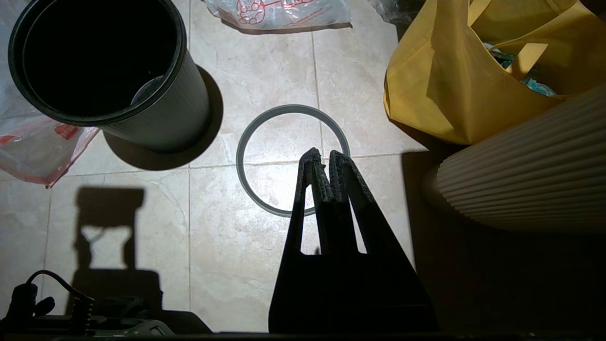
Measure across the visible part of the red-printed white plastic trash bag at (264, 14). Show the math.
True size ≈ 33.4 cm
Edge pixels: (213, 14), (350, 14)
Apparent size = 350 - 213 = 137 px
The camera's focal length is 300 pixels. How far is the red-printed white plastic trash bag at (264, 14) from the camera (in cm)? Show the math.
Depth = focal length × true size / apparent size = 300 × 33.4 / 137 = 73.1 cm
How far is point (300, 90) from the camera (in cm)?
72.3
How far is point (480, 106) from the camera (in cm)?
47.3
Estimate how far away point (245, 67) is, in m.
0.731
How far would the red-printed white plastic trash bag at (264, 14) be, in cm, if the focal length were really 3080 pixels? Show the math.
Depth = focal length × true size / apparent size = 3080 × 33.4 / 137 = 750.9 cm
